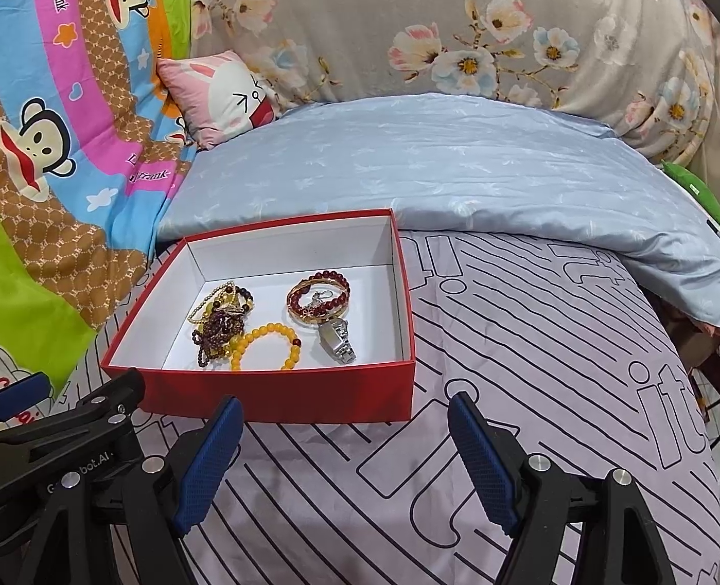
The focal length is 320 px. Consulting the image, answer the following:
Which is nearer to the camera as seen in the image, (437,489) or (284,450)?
(437,489)

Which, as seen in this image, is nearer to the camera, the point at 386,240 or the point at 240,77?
the point at 386,240

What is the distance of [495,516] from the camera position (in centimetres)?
6.1

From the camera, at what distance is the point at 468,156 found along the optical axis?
1.657 feet

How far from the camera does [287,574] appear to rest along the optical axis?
0.421ft

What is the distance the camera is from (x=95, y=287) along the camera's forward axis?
369 millimetres

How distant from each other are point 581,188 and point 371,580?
57.3cm

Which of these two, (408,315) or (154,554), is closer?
(154,554)

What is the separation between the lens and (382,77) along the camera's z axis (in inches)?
35.49

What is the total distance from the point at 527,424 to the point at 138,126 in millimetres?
877

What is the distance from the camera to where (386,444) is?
19.1 centimetres

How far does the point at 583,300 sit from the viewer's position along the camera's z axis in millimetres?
268

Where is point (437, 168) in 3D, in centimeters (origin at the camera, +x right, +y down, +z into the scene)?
(11.9, -19.2, 45.7)

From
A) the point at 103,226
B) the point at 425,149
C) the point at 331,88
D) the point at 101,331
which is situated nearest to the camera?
the point at 101,331

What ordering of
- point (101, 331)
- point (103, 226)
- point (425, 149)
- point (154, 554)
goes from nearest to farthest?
point (154, 554) < point (101, 331) < point (103, 226) < point (425, 149)

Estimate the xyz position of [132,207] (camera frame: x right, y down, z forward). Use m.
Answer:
(-0.389, -0.157, 0.437)

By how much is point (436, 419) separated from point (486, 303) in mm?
127

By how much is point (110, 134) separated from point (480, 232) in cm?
73.2

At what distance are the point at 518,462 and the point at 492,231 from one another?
0.340 metres

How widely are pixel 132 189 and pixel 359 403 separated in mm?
578

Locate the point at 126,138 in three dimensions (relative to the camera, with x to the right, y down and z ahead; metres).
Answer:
(-0.510, -0.358, 0.509)

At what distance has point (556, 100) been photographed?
806 millimetres

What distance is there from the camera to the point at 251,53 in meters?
0.842
